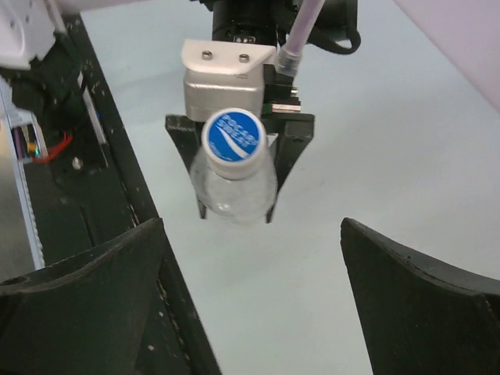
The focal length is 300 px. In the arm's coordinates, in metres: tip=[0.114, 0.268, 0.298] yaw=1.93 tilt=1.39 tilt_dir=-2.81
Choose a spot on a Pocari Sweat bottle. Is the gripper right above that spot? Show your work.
Pocari Sweat bottle: pixel (233, 173)
Where the gripper would land: (224, 300)
Error right in the image ~ -0.009 m (measured parallel to the ground, though from here the point appears right of the landing spot)
Error up in the image ~ 0.019 m
Image right, in the arm's axes = (cos(yaw), sin(yaw)) = (cos(1.93), sin(1.93)) = (-0.352, 0.936)
Image up, in the arm's axes = (-sin(yaw), cos(yaw)) = (-0.936, -0.352)
Move = error right * image right + error up * image up = -0.009 * (-0.352, 0.936) + 0.019 * (-0.936, -0.352) = (-0.015, -0.015) m
New position = tip + move = (0.114, 0.268) + (-0.015, -0.015) = (0.099, 0.253) m
Length of the move = sqrt((-0.015)**2 + (-0.015)**2) = 0.021 m
Lined up (within 0.02 m)? 0.021 >= 0.02, so no
